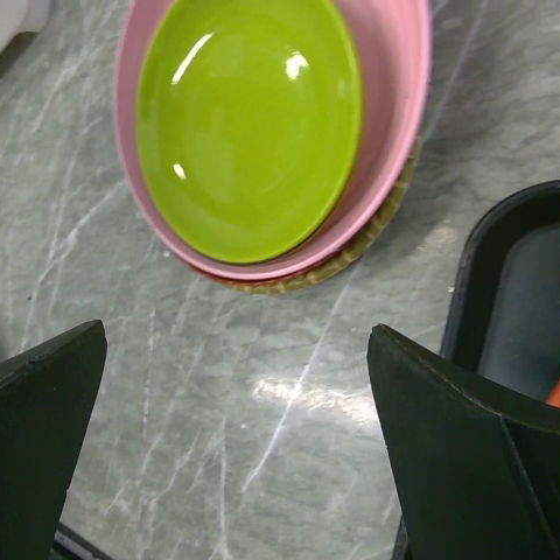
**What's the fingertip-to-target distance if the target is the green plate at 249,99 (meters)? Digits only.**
0.150

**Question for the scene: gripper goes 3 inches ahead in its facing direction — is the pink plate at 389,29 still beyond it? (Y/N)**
Y

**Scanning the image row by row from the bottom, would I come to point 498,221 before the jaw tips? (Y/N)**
N

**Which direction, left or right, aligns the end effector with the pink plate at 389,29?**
right

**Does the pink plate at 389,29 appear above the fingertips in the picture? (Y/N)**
Y

